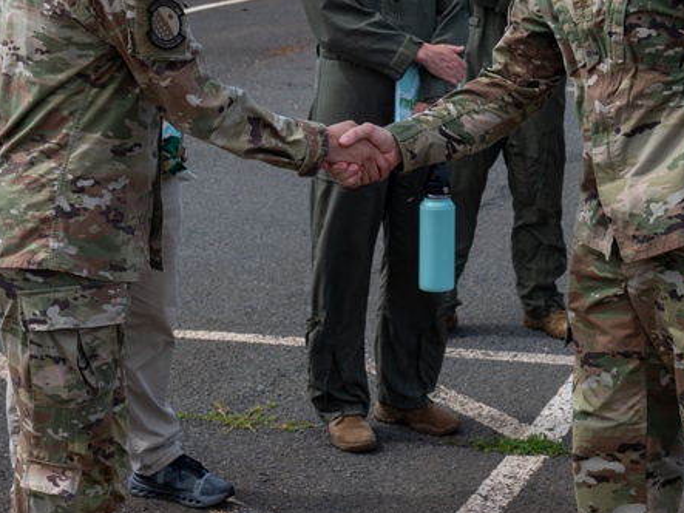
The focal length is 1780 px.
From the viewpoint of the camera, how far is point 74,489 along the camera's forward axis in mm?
3839

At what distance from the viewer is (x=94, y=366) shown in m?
3.82

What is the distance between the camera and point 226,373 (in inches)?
254

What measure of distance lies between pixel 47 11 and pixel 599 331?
4.55ft

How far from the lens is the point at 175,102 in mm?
3748

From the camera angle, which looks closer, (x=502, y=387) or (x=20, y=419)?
(x=20, y=419)

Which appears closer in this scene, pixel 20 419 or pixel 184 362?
pixel 20 419

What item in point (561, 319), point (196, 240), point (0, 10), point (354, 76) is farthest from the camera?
point (196, 240)

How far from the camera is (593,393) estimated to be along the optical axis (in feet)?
13.0

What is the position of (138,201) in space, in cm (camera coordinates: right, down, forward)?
(-44, -12, 386)

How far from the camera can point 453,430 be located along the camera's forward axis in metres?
5.81

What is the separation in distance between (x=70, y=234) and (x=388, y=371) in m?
2.25

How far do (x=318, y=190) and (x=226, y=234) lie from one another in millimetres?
2853

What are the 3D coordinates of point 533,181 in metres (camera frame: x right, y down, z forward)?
(0.76, -0.30, 7.05)

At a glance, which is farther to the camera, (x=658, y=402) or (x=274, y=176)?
(x=274, y=176)

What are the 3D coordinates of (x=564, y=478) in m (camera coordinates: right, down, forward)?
(0.67, 0.67, 5.36)

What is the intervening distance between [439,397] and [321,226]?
33.9 inches

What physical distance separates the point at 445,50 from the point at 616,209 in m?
1.84

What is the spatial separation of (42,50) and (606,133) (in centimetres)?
121

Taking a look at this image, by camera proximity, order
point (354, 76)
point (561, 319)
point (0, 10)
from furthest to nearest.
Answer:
point (561, 319)
point (354, 76)
point (0, 10)

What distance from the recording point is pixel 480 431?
5822 millimetres

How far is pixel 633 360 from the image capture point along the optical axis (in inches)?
155

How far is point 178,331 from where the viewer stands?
6959 mm
